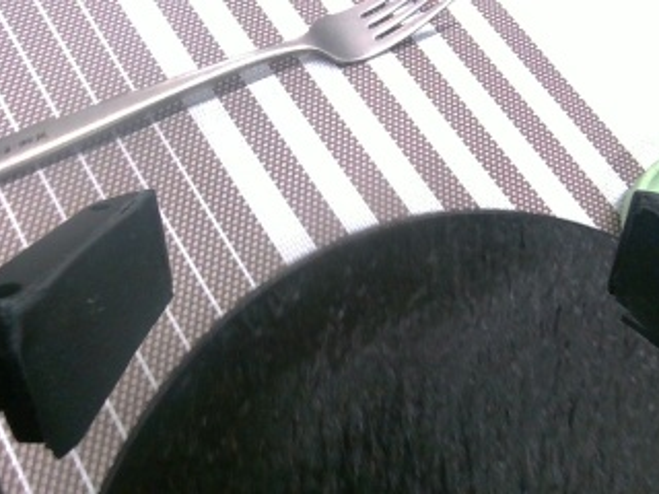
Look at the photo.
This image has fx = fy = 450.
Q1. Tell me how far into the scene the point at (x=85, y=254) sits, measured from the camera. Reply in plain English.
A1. It's about 6.5 centimeters away.

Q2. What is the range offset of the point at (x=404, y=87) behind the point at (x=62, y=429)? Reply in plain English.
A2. 10.6 centimeters farther.

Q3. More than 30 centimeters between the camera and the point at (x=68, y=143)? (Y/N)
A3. N.

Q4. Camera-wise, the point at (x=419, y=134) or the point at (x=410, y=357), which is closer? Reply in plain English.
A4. The point at (x=410, y=357) is in front.

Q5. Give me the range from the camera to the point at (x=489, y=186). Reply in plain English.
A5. Its depth is about 15.8 centimeters.

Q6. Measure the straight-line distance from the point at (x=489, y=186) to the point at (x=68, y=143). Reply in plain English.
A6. Somewhere around 14.4 centimeters.

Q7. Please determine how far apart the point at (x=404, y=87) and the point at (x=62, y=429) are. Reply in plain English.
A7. Roughly 15.1 centimeters in a straight line.

